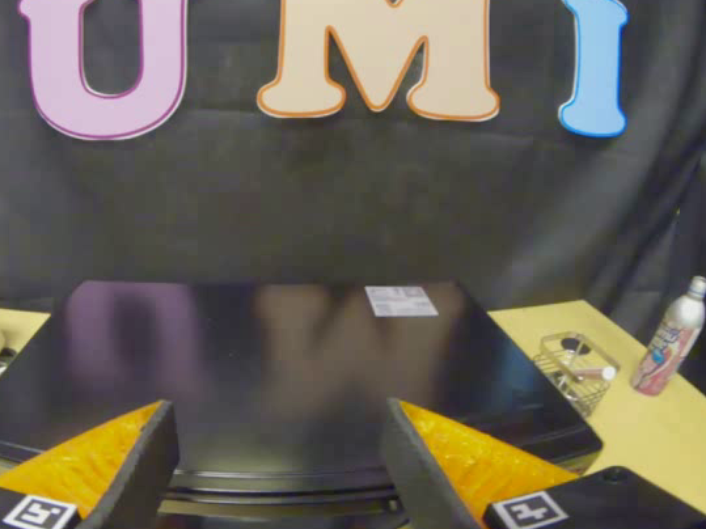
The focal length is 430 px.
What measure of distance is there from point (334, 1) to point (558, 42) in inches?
14.32

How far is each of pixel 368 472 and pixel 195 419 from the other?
0.085 m

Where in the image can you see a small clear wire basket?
[576,364]

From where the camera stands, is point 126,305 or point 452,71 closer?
point 126,305

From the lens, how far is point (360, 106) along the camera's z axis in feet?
1.772

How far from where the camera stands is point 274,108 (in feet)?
1.703

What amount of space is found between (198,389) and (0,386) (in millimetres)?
116

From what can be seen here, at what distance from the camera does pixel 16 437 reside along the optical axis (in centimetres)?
13.7

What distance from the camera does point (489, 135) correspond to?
0.592 m

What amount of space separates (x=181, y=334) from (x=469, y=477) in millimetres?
207

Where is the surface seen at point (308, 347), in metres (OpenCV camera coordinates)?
(-0.026, 0.057, 0.252)

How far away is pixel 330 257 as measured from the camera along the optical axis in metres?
0.635

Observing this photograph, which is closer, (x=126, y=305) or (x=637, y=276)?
(x=126, y=305)

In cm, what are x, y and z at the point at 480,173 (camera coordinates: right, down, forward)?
(19.5, -15.4, 61.7)

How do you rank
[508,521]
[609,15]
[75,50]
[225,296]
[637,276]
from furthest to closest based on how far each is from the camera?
1. [637,276]
2. [609,15]
3. [75,50]
4. [225,296]
5. [508,521]

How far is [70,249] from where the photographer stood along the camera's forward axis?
562 mm

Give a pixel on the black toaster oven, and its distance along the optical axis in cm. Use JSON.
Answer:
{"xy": [267, 368], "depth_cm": 22.8}

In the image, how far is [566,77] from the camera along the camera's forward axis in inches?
22.34

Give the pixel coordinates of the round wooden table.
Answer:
(689, 461)

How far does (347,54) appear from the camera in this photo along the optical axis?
19.50 inches
